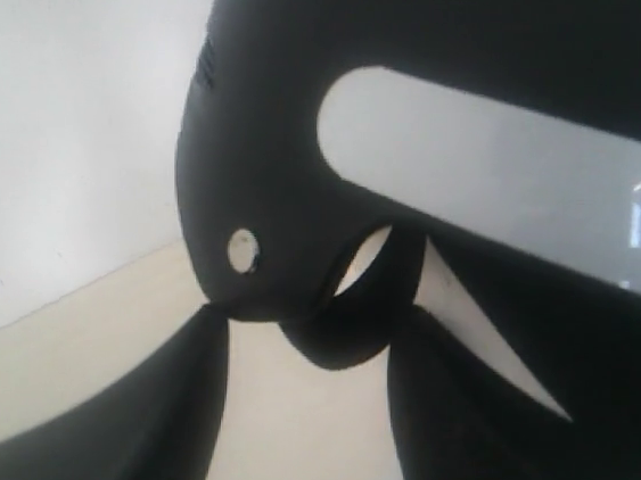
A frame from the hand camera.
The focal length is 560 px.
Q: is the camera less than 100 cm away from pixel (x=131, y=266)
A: Yes
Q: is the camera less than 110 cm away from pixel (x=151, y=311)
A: Yes
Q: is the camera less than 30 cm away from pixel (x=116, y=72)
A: No
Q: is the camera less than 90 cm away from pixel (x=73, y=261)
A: Yes
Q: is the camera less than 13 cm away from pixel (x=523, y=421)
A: Yes
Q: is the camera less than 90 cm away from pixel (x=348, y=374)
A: Yes
